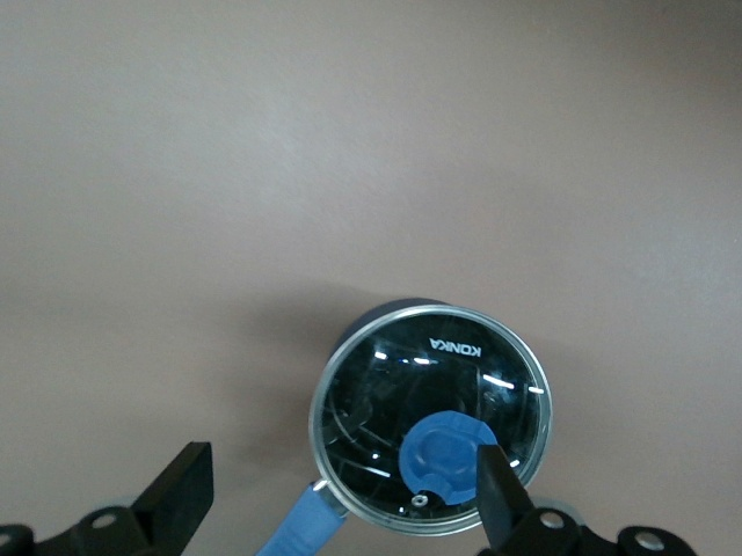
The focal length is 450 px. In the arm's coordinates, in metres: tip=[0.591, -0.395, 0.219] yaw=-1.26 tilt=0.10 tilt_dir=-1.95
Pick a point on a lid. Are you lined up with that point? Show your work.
Lid: pixel (429, 381)
Spot straight below the gripper: (343, 346)
Offset right in the image ≈ 0.060 m
Offset up in the image ≈ -0.032 m
Image right, in the arm's axes = (cos(yaw), sin(yaw)) = (cos(-1.26), sin(-1.26)) = (0.306, -0.952)
Image up, in the arm's axes = (-sin(yaw), cos(yaw)) = (0.952, 0.306)
Move = offset right × image right + offset up × image up = 0.060 × (0.306, -0.952) + (-0.032) × (0.952, 0.306) = (-0.012, -0.067) m
Target = tip + move = (0.591, -0.395) + (-0.012, -0.067) = (0.579, -0.462) m
Length of the move = √((-0.012)² + (-0.067)²) = 0.068 m
Lined up (within 0.02 m)? 0.068 ≥ 0.02, so no
